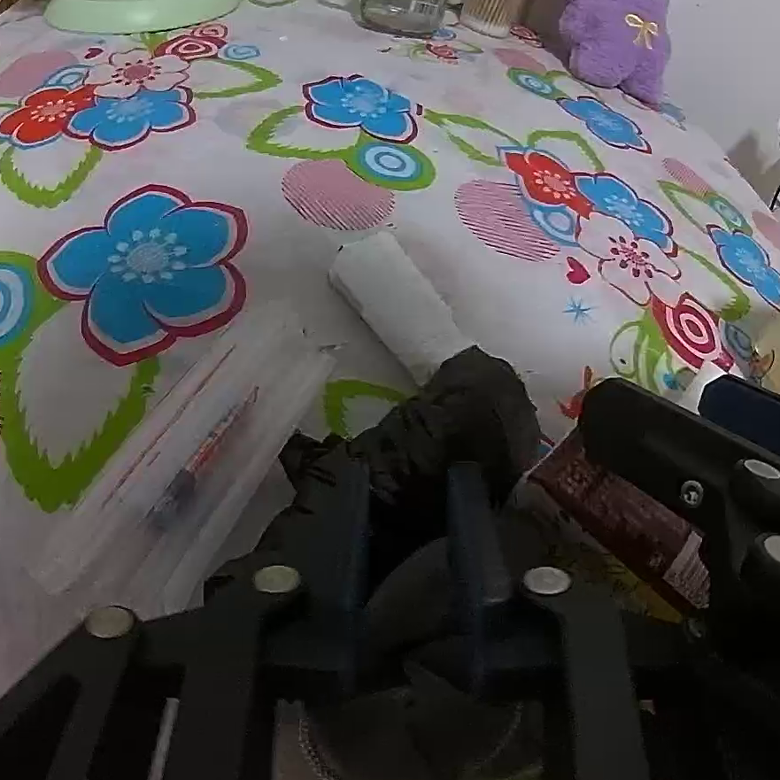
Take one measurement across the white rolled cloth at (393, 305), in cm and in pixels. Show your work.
Actual span ~ 2.7 cm
Endpoints: (368, 326), (427, 279)
Span in the image = sqrt((427 - 368)**2 + (326 - 279)**2) = 75 px
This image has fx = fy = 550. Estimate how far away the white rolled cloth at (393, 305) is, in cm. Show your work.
Depth = focal length * actual span / span in the image = 550 * 2.7 / 75 = 19.8 cm
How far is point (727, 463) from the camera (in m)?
0.084
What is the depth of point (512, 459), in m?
0.122
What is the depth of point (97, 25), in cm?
31.4
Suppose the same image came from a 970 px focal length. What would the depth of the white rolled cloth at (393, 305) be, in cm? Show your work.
Depth = focal length * actual span / span in the image = 970 * 2.7 / 75 = 34.9 cm
